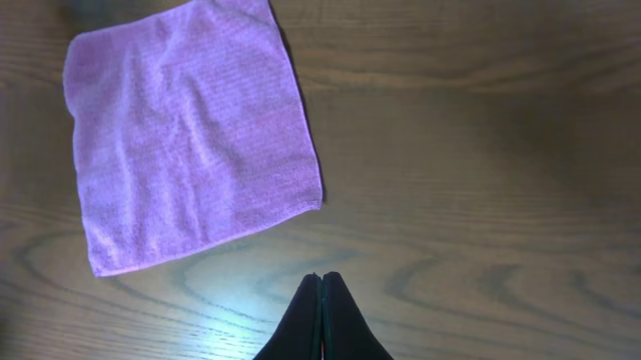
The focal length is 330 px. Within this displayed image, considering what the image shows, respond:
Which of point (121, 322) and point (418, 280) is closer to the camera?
point (418, 280)

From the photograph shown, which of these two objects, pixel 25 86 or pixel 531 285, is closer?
pixel 531 285

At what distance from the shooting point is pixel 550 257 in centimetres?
31.3

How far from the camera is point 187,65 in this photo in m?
0.395

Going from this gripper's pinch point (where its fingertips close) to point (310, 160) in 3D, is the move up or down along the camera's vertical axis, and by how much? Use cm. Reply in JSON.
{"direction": "up", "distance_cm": 5.5}

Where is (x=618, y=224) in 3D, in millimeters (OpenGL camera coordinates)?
(290, -44, -310)

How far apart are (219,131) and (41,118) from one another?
0.248 meters

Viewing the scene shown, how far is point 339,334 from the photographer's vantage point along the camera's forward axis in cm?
6.1

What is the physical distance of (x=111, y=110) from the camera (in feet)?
1.313

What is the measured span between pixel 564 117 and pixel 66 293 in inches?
22.96

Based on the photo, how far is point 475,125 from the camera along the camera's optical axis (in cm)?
34.1

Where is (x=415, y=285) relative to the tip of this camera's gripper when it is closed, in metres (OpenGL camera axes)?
(0.098, -0.073, -0.231)

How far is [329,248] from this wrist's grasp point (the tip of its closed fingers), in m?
0.252

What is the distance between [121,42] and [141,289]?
12.10 inches

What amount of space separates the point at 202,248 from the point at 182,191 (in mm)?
69

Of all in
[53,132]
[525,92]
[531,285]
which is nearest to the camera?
[531,285]

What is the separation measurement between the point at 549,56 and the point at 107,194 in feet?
1.709

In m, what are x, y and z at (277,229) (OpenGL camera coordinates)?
(-0.043, -0.055, -0.353)

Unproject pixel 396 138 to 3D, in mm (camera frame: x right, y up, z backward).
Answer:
(85, 43, -351)

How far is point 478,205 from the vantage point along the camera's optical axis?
0.329m

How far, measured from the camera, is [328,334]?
0.217 feet

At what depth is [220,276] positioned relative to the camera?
354 millimetres

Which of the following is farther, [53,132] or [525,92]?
[53,132]

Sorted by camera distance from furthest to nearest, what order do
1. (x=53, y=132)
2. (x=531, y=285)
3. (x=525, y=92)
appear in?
(x=53, y=132), (x=525, y=92), (x=531, y=285)

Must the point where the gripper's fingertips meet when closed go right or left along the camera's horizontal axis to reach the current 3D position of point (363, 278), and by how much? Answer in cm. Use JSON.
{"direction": "right", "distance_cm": 4.7}

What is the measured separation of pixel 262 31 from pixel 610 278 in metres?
0.444

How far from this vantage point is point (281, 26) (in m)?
0.389
